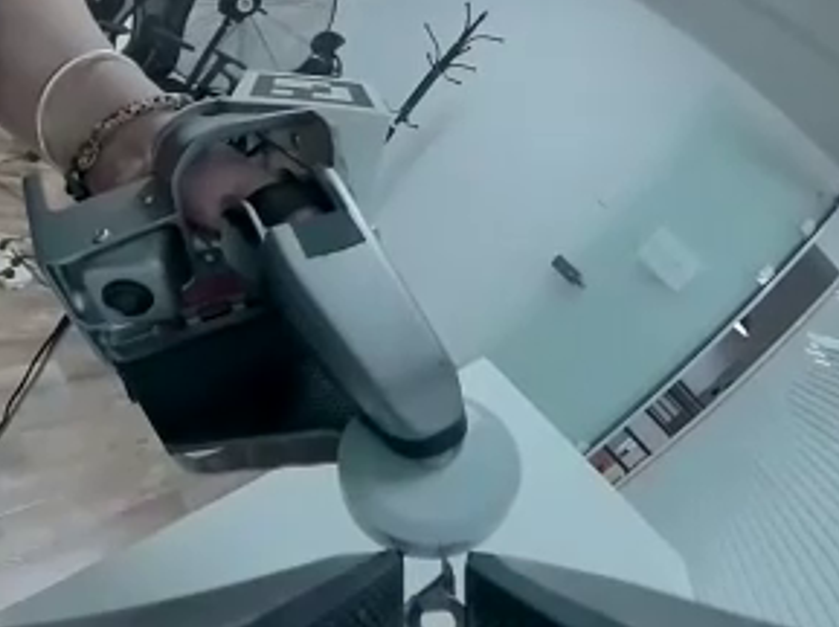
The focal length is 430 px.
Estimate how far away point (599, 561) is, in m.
0.539
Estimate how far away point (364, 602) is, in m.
0.089
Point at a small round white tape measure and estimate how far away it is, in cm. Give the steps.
Position in the image: (434, 471)
Edges: (345, 498), (520, 471)
Apparent span = sqrt((520 - 345)^2 + (498 - 471)^2) = 177 px
Physical span ≈ 4.9 cm
Distance from the camera = focal length * physical span / apparent span = 430 * 4.9 / 177 = 11.9 cm
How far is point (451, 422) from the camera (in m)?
0.116
